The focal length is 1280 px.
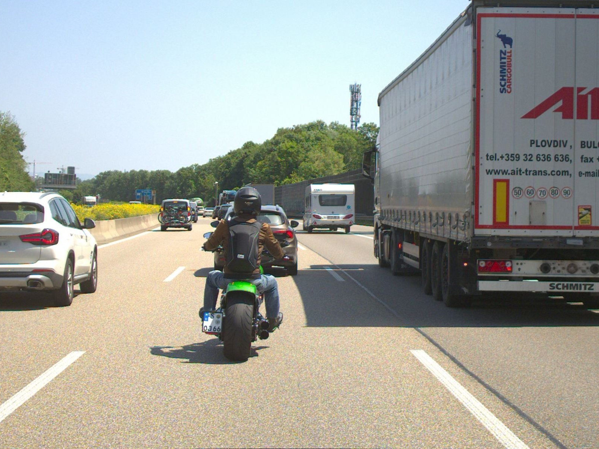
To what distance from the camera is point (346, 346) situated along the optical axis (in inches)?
533

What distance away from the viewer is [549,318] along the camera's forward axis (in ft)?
55.7

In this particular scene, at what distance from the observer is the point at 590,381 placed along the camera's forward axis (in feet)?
36.2

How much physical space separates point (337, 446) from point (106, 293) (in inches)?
541

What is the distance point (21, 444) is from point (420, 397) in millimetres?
3381

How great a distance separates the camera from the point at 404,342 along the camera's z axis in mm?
14049

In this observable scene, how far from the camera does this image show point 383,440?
27.1 feet

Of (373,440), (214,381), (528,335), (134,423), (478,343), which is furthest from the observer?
(528,335)

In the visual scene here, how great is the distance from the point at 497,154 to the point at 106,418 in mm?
7750

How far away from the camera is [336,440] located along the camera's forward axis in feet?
27.1

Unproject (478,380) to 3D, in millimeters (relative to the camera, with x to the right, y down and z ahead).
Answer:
(1532, 1331, 11034)

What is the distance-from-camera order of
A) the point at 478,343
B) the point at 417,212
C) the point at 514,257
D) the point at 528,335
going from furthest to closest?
the point at 417,212 > the point at 514,257 > the point at 528,335 > the point at 478,343

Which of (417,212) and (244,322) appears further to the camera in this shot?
(417,212)

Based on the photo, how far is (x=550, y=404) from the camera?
9800 mm

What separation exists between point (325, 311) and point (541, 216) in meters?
3.80

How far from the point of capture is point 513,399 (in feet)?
32.6

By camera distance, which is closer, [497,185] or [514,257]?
[497,185]

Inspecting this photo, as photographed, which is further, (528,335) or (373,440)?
(528,335)

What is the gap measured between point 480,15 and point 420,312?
4291mm

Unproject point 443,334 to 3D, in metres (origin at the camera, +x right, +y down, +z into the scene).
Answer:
(1.69, 1.28, 15.08)

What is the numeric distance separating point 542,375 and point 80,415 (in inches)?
171

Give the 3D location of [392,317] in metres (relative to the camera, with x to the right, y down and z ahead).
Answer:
(1.23, 1.23, 17.07)

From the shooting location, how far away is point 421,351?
43.1 feet
